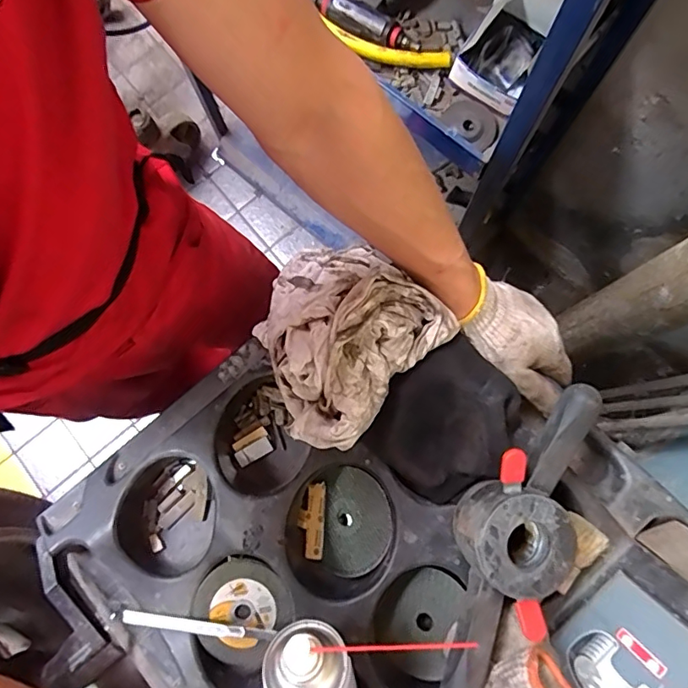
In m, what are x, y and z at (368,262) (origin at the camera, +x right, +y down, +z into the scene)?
(0.025, -0.086, 0.532)

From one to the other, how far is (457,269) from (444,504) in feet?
0.710

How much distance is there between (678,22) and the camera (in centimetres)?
70.4

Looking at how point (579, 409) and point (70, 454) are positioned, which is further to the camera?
point (70, 454)

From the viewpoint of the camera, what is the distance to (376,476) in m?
0.480

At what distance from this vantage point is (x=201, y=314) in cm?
65.4

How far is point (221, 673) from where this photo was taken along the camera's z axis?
1.564ft

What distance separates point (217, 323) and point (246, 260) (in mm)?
103

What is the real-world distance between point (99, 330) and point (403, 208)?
318 mm

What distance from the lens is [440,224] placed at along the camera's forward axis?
41.0cm

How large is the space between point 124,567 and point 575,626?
0.427 meters

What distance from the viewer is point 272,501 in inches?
18.84

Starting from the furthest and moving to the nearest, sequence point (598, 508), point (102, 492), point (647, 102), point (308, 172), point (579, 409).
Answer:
point (647, 102) > point (102, 492) > point (598, 508) > point (579, 409) > point (308, 172)

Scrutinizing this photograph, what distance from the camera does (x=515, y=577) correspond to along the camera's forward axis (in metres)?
0.398

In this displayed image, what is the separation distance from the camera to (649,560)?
1.462 ft

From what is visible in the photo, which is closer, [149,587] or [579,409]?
[579,409]

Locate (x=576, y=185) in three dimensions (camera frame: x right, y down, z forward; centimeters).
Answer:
(51.5, -35.2, 111.8)

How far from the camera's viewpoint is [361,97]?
1.053ft

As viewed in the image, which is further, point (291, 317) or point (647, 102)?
point (647, 102)

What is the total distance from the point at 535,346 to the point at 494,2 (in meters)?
0.561

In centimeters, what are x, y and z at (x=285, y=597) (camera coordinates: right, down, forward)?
(-5.8, 25.0, 49.5)

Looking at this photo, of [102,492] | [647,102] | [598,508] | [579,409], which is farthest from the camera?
[647,102]

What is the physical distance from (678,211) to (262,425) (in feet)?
3.014
